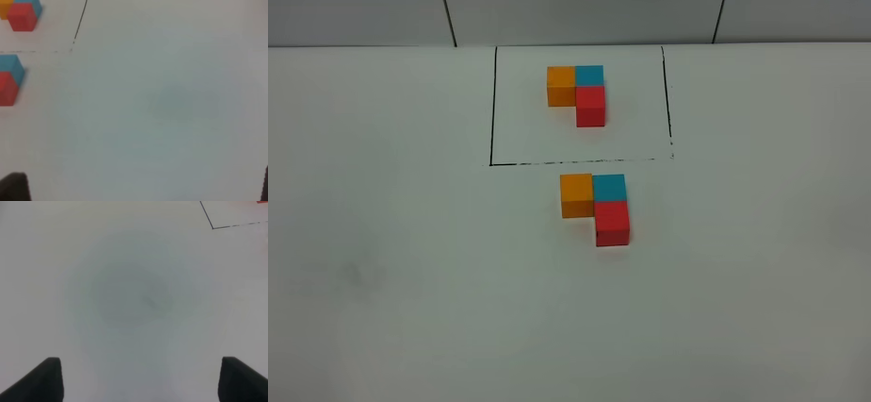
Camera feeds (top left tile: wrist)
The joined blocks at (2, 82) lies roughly 386 mm from the fingertips.
